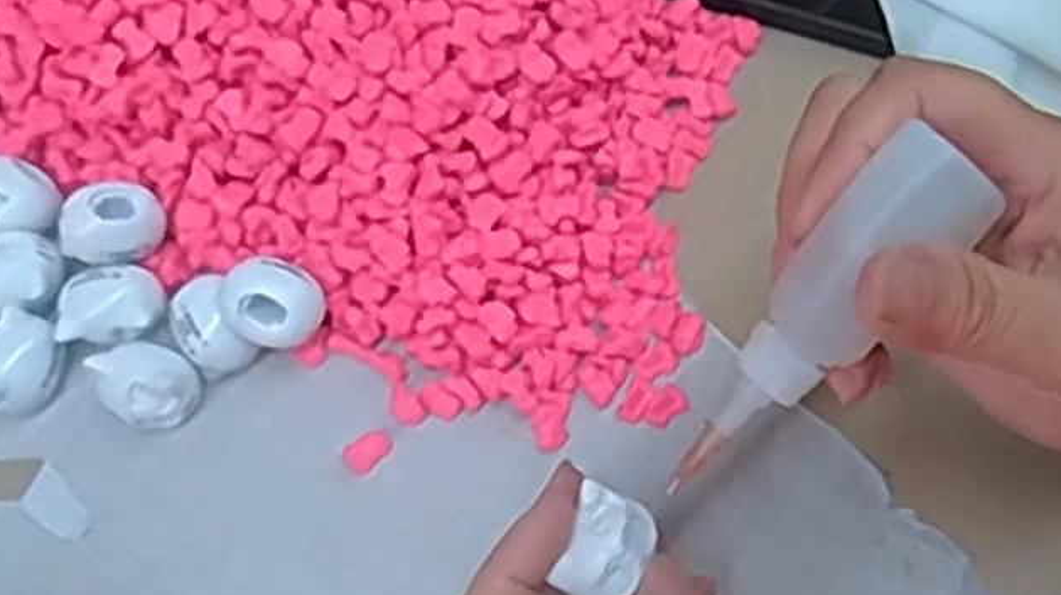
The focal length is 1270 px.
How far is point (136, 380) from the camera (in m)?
0.321
